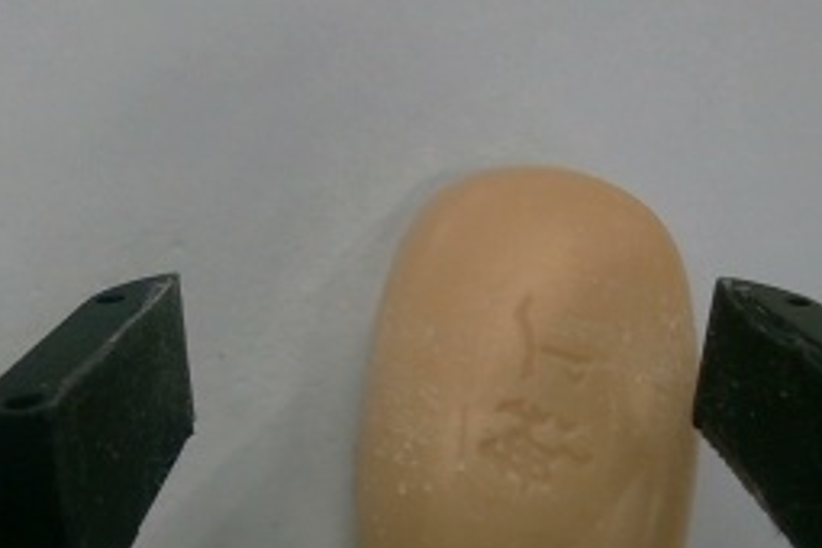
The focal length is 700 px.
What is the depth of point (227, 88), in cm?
15.9
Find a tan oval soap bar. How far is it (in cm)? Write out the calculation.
Pixel: (527, 446)
Edges: (365, 413), (695, 443)
Span in the image = sqrt((695 - 365)^2 + (443 - 413)^2) = 331 px
True span: about 5.5 cm
Distance = focal length * true span / span in the image = 700 * 5.5 / 331 = 11.6 cm
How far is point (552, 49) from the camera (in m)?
0.161
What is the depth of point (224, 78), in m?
0.159
